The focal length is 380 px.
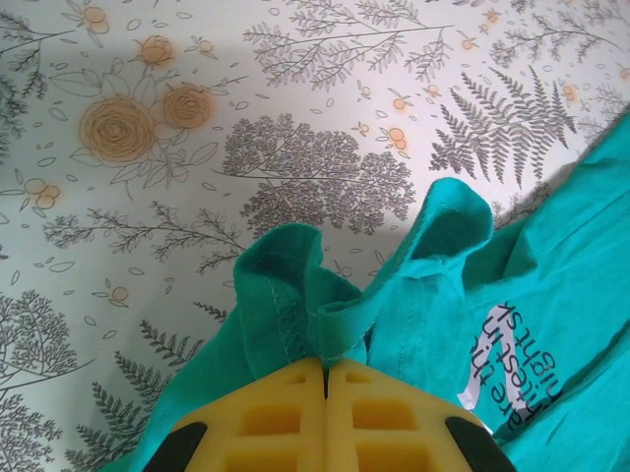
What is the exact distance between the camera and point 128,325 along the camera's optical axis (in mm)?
205

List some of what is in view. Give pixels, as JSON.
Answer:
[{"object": "teal cloth", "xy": [305, 305]}]

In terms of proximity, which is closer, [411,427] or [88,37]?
[411,427]

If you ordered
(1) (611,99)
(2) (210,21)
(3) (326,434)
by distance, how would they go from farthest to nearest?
(1) (611,99) → (2) (210,21) → (3) (326,434)

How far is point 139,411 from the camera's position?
0.657 feet

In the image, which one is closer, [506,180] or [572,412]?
[572,412]

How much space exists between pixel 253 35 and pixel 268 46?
1.2 cm

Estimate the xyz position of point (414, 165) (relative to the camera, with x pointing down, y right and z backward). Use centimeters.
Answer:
(-5.1, 6.9, -27.4)

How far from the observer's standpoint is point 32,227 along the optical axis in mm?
198

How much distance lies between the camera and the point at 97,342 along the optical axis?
0.199 metres

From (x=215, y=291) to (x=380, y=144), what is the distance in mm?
149

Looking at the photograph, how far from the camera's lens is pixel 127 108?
0.727ft

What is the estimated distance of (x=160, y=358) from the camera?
8.16 inches

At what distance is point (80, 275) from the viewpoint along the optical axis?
20.2 centimetres

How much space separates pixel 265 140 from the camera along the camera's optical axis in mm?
244

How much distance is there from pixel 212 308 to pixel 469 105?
24.2cm

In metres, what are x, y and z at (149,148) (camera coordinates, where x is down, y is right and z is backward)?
(-0.051, -0.098, -0.222)

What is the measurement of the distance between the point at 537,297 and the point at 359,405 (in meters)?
0.245
